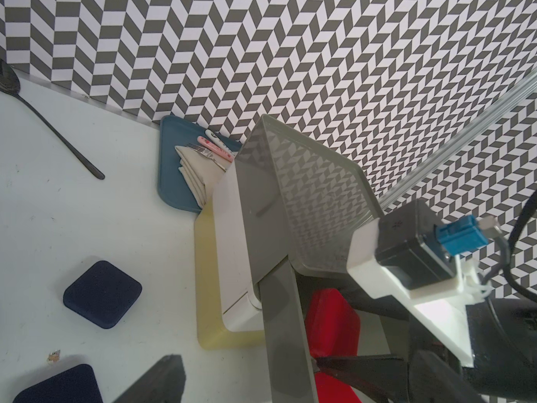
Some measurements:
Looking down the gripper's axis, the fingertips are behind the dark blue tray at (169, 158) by 39 cm.
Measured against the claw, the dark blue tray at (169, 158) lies left.
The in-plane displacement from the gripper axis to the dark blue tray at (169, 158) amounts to 20 cm to the left and 4 cm down.
